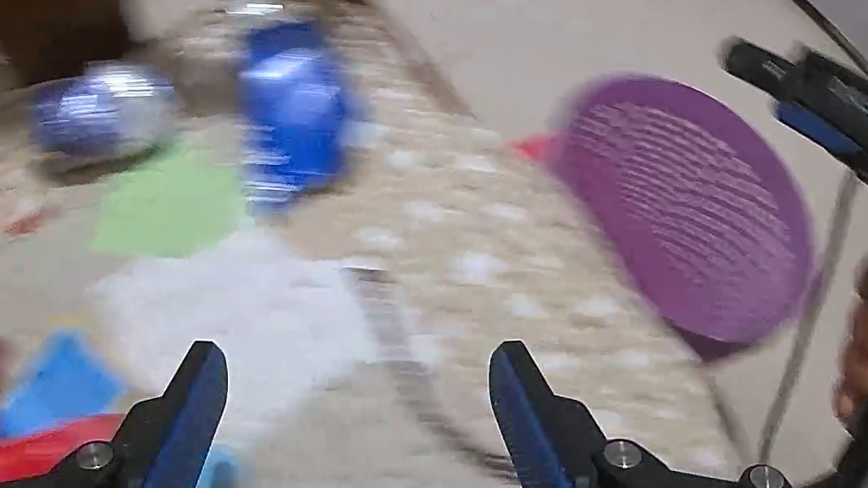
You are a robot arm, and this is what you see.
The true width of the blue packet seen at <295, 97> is 58 millimetres.
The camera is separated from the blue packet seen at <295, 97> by 257 millimetres.
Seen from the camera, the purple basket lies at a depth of 378 millimetres.
